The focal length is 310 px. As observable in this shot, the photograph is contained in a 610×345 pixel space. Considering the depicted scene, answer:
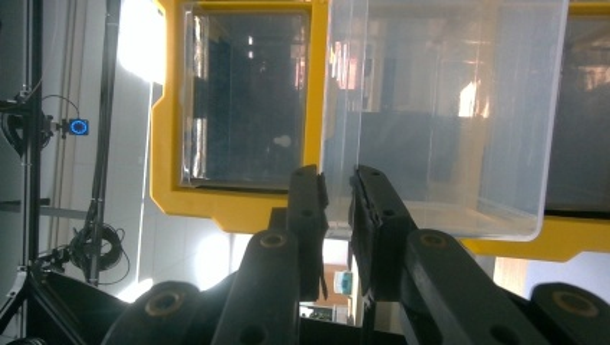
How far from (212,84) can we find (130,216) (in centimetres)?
217.8

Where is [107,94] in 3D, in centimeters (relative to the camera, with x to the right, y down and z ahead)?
(-101.3, -40.3, 158.5)

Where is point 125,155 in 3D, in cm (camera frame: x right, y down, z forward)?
(-113.1, -10.6, 195.8)

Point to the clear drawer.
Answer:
(445, 108)

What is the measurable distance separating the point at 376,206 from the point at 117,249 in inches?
75.40

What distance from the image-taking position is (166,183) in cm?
20.2

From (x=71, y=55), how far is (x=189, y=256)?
61.86 inches

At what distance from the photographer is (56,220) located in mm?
1613

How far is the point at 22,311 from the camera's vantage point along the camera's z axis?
3.948 ft

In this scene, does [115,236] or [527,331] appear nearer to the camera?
[527,331]

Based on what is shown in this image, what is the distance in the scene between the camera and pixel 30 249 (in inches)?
48.29

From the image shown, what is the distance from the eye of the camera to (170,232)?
88.74 inches

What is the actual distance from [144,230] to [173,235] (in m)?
0.23

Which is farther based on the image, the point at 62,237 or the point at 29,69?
the point at 62,237

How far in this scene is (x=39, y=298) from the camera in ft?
3.91

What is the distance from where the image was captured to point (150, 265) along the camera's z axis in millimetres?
2183

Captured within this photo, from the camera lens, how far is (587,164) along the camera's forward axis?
188mm

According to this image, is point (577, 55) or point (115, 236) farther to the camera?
point (115, 236)
